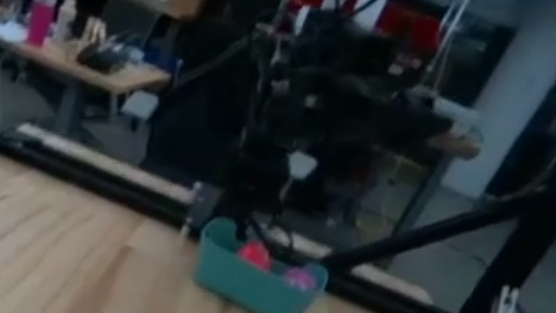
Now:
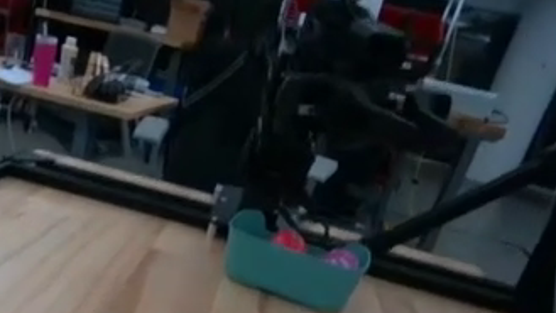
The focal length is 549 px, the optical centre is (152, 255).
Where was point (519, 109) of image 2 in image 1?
[500, 123]
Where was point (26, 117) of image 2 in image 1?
[15, 68]
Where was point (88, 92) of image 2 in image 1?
[82, 59]
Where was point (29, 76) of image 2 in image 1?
[23, 34]
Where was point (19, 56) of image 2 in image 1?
[15, 10]
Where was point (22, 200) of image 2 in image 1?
[7, 181]
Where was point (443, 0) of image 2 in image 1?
[443, 8]
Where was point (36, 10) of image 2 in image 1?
out of view
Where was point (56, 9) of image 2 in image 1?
out of view
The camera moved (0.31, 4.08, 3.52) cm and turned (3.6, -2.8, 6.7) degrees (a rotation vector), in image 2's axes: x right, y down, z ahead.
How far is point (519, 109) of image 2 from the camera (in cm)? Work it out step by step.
Same point in image 1: (500, 123)
Lens distortion: small
Corrected for the turn = (500, 123) rotated by (-3.6, 2.8, -6.7) degrees = (517, 114)
Shift in y = 114 - 109 = 5 px, too small to triangulate
Depth ≈ 469.8 cm
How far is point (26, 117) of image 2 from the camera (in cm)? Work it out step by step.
Same point in image 1: (15, 68)
Lens distortion: small
Corrected for the turn = (15, 68) rotated by (-3.6, 2.8, -6.7) degrees = (27, 123)
Shift in y = 123 - 117 = 6 px, too small to triangulate
Depth ≈ 412.0 cm
